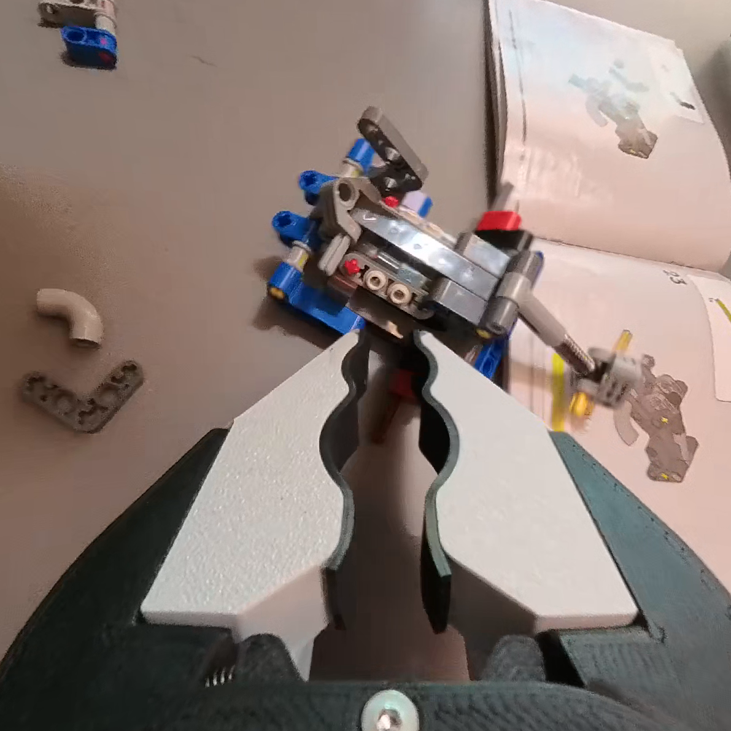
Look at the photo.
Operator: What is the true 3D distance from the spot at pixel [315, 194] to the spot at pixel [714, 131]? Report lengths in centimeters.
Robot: 19.0 cm
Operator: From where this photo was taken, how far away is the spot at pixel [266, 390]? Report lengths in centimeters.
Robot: 15.4 cm
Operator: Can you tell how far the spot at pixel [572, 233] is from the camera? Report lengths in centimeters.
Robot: 19.3 cm
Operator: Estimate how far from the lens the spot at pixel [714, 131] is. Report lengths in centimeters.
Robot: 21.7 cm
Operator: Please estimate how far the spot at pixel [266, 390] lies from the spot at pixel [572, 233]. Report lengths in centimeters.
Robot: 13.3 cm
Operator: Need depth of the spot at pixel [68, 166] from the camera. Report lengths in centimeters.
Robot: 16.5 cm
